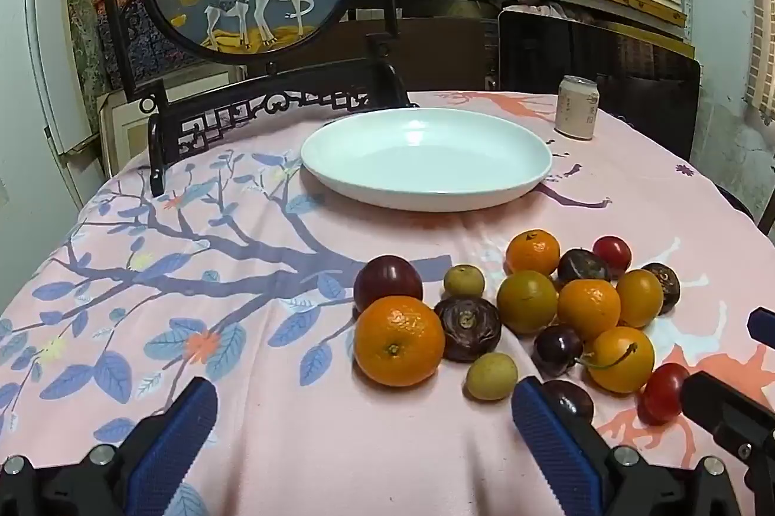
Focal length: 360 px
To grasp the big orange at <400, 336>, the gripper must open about 44 millimetres.
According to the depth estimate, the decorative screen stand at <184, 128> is 436 millimetres from the camera.
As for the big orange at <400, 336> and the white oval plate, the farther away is the white oval plate.
